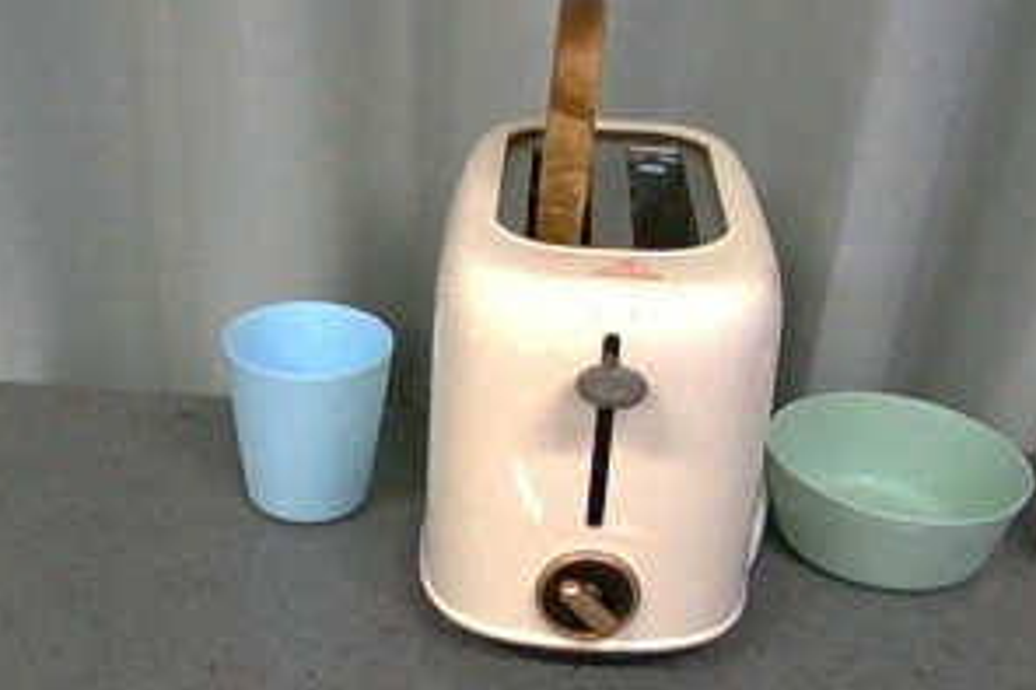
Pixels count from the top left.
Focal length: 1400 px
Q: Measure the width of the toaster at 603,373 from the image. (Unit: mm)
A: Approximately 128 mm.
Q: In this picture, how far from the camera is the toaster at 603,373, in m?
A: Looks like 0.478 m.
